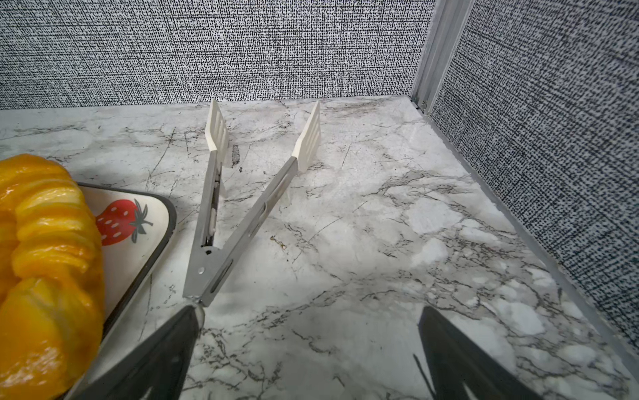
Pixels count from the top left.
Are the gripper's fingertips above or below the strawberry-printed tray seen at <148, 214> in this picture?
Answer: below
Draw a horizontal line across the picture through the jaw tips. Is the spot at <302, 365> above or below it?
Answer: below
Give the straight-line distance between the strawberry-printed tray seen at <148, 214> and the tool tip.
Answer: 8.0 in
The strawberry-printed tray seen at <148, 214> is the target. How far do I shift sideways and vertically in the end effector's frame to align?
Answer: left by 6.2 in / down by 1.2 in
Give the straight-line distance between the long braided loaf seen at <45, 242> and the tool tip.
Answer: 7.1 in
